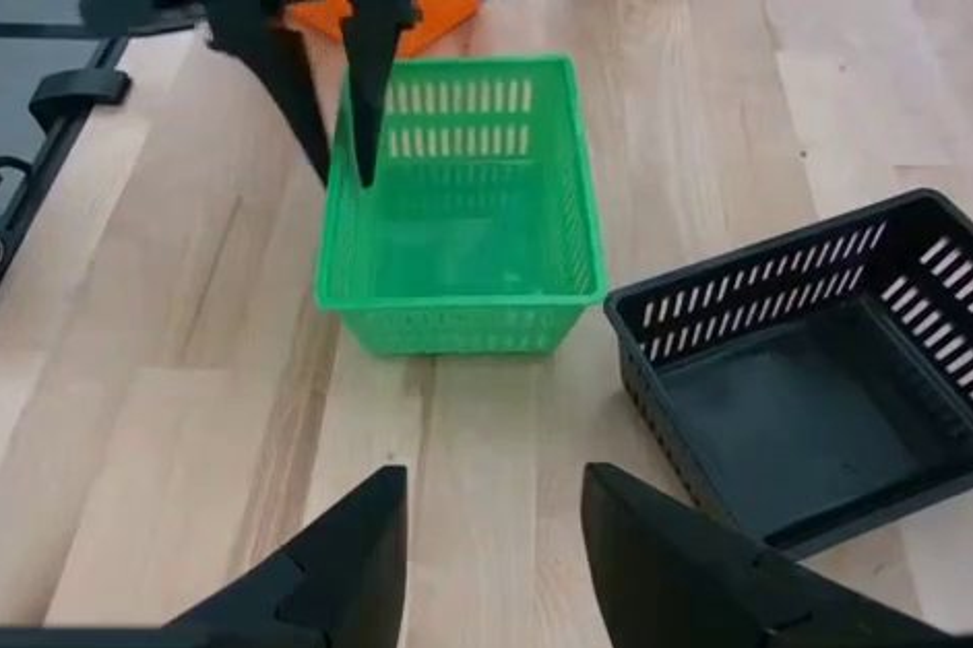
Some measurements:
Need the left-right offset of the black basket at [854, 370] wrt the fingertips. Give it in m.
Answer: right: 0.173
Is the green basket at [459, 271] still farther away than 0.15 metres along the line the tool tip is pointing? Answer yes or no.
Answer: yes
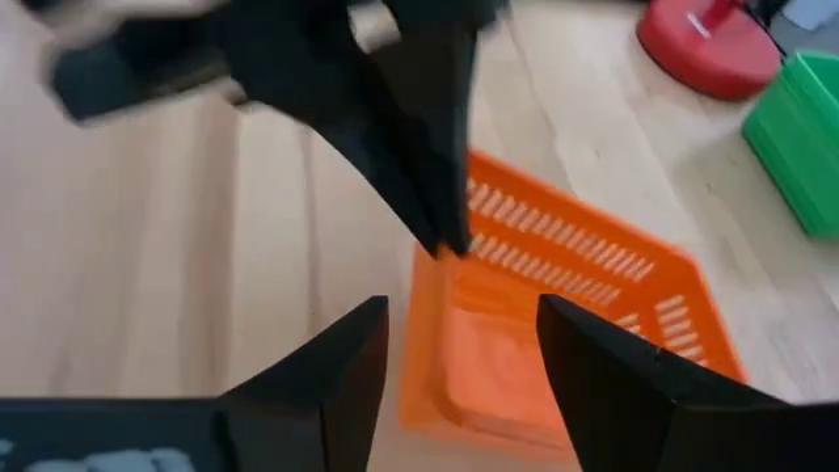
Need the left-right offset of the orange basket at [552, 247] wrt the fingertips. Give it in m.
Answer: right: 0.055
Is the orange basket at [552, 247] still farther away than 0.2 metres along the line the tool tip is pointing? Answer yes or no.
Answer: no
